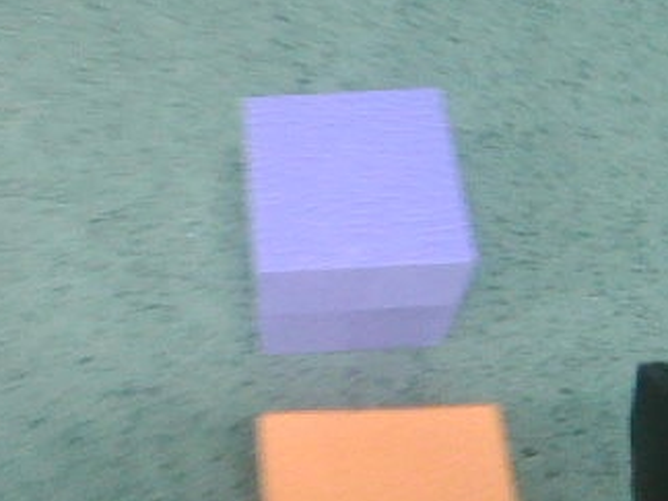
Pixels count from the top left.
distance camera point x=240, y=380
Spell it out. Thirty-two centimetres
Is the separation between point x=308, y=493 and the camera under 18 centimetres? No
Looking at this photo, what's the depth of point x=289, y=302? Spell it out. Twenty-nine centimetres
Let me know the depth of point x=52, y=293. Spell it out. Thirty-three centimetres
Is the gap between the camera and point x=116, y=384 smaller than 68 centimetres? Yes
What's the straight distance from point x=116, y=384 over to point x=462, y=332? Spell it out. Eleven centimetres
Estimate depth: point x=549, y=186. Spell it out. Thirty-six centimetres
